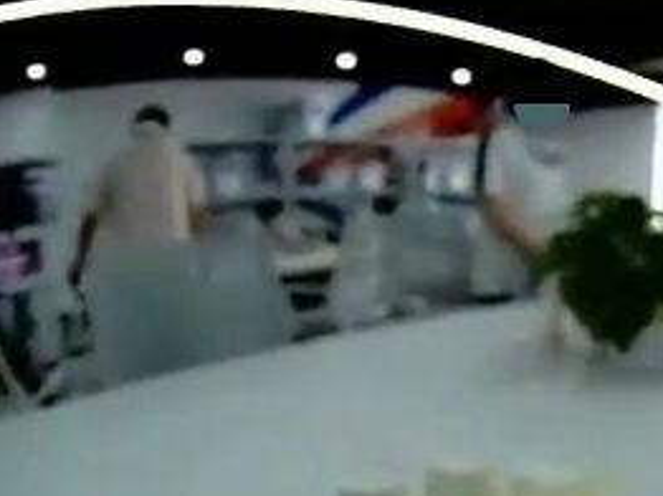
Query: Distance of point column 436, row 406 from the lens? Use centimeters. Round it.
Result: 73
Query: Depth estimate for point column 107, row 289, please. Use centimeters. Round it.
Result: 105
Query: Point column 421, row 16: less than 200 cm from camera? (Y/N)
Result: N.
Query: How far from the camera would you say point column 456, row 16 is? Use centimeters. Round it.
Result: 428
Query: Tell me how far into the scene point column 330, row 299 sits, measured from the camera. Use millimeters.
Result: 2604
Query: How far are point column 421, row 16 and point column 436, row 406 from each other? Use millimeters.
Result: 3777
